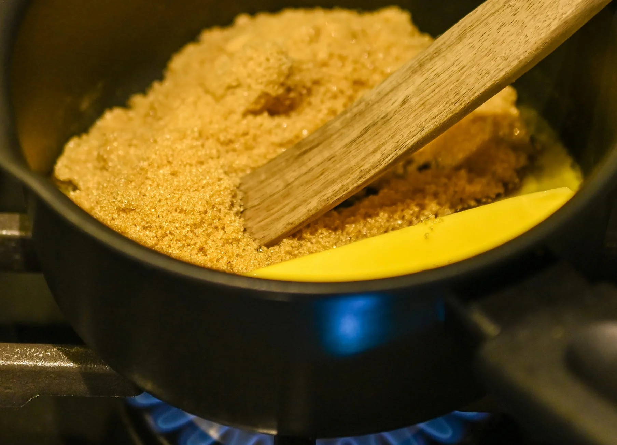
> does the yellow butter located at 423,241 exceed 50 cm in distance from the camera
no
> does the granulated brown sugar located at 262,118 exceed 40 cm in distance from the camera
no
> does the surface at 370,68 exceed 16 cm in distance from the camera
yes
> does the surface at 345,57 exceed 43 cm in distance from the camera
no
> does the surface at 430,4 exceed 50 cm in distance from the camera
no
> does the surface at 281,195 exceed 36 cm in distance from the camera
no
